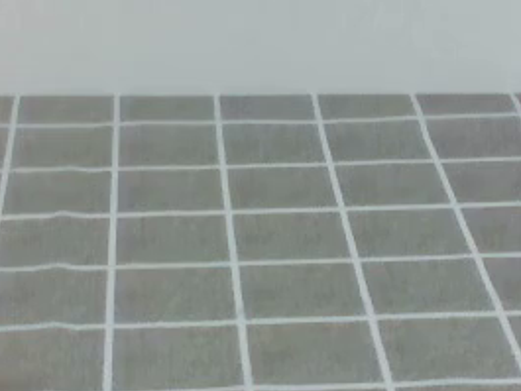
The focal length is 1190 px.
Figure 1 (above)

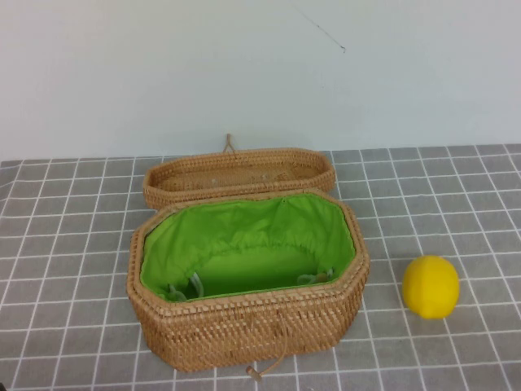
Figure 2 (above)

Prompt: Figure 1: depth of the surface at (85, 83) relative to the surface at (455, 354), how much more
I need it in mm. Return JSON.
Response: {"value_mm": 152}

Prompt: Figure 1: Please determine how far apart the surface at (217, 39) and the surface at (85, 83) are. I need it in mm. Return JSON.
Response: {"value_mm": 70}

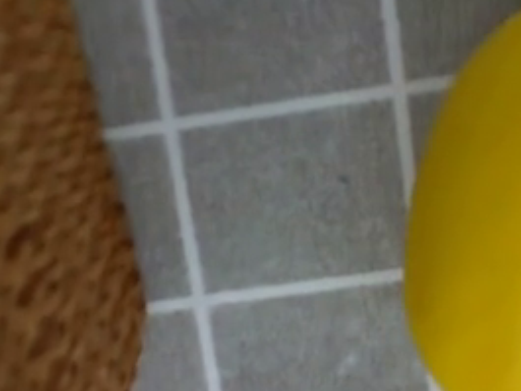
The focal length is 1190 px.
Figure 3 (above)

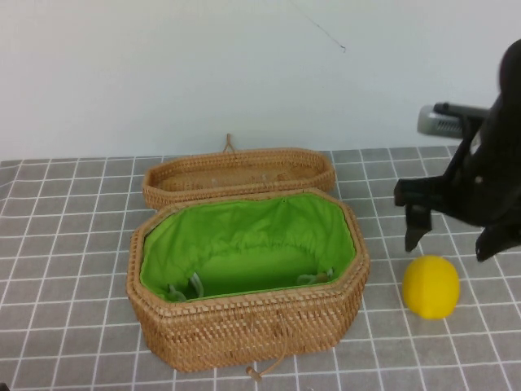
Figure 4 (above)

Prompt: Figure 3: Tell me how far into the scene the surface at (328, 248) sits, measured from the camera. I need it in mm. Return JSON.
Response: {"value_mm": 249}

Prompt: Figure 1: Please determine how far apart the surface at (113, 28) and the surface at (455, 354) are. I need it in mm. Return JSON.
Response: {"value_mm": 249}

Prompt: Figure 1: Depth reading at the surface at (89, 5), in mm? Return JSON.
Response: {"value_mm": 593}

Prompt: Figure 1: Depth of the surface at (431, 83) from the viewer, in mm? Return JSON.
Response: {"value_mm": 637}

